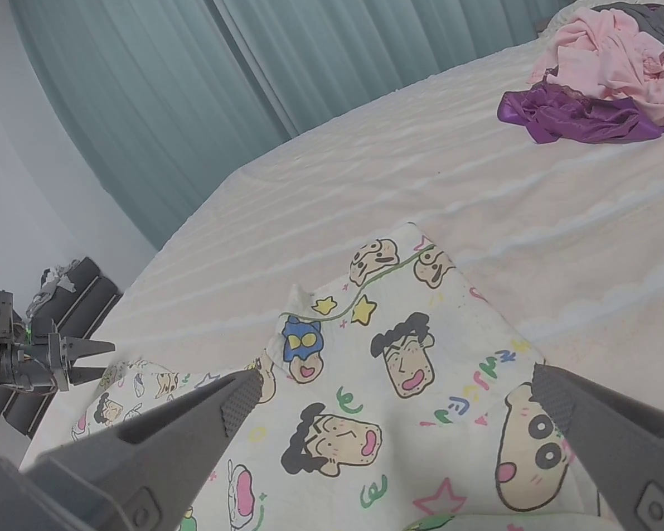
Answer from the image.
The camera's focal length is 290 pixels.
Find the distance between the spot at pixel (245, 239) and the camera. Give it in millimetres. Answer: About 511 millimetres.
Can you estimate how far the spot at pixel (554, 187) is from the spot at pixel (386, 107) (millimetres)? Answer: About 719 millimetres.
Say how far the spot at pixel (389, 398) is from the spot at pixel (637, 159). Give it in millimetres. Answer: About 292 millimetres.
